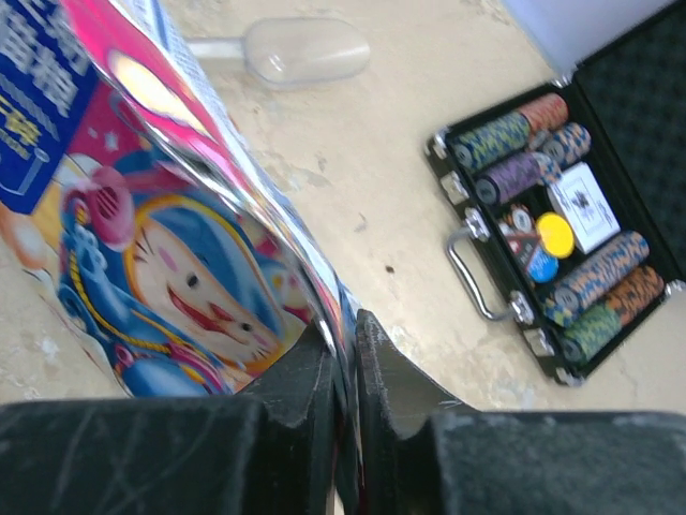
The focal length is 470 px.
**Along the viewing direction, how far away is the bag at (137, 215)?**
16.7 centimetres

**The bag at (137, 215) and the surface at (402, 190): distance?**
34.6 centimetres

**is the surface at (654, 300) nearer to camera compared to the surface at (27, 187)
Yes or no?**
No

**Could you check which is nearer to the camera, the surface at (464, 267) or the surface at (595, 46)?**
The surface at (464, 267)

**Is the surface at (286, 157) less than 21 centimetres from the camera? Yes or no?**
No

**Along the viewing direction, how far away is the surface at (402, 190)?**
48.1 centimetres

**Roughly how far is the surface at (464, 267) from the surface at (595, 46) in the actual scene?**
34.8 centimetres

